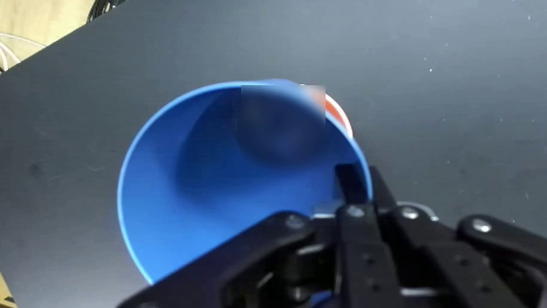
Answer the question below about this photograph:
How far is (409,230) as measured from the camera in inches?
4.70

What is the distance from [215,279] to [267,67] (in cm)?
39.2

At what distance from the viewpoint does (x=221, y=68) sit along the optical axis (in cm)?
47.9

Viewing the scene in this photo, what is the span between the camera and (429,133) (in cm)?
44.7

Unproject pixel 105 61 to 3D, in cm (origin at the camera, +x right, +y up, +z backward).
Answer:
(-19.3, 10.6, -50.3)

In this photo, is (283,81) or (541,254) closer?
(541,254)

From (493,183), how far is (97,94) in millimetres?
446

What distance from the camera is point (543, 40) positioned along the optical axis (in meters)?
0.416

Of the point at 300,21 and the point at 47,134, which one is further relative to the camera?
the point at 47,134

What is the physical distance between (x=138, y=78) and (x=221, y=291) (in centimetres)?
44.4

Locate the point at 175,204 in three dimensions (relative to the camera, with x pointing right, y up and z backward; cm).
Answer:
(-4.5, -2.3, -20.0)

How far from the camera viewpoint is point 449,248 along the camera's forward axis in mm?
103

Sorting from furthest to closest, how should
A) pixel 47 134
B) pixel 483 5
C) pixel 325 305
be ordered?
pixel 47 134, pixel 483 5, pixel 325 305

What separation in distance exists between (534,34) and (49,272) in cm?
61.1

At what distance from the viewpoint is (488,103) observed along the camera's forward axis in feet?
1.420

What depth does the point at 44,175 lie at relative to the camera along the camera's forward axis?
538 millimetres

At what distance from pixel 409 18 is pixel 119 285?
453 millimetres

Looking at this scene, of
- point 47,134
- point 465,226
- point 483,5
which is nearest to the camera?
point 465,226

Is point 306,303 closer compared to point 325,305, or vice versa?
point 325,305

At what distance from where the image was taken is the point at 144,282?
1.750 ft

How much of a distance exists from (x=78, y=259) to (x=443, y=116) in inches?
18.05

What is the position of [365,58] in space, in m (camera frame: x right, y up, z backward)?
(0.095, 0.099, -0.449)

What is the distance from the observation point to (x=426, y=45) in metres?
0.436
